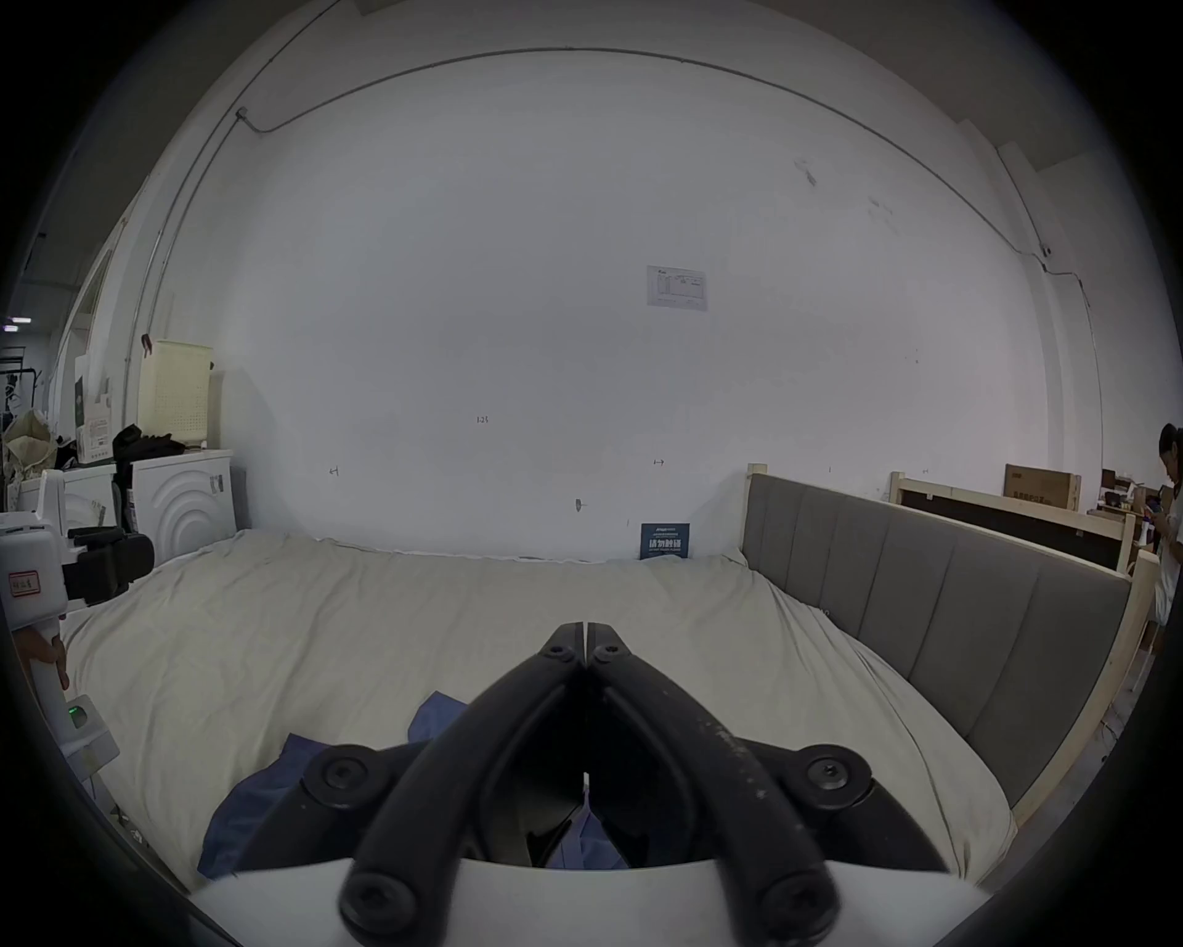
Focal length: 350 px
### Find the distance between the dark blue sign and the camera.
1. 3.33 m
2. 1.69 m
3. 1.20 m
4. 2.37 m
3

